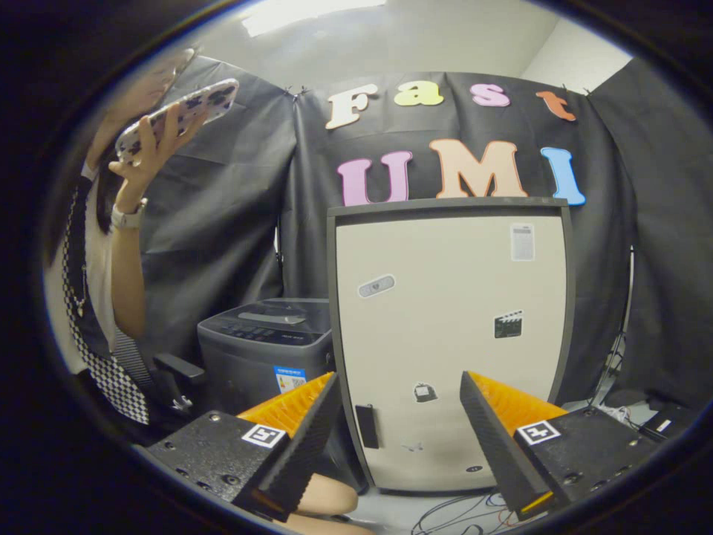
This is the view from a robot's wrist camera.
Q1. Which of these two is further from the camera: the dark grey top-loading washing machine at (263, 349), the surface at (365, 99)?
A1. the surface at (365, 99)

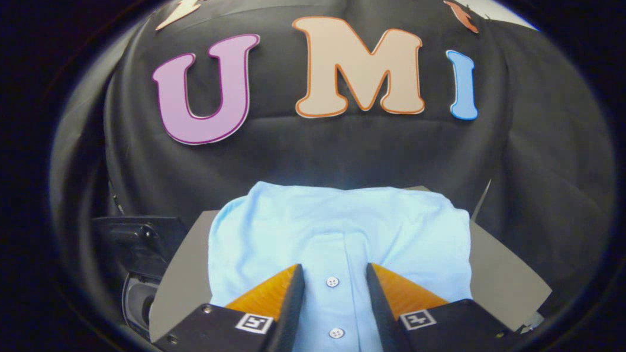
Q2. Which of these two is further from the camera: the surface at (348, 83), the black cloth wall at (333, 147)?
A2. the black cloth wall at (333, 147)

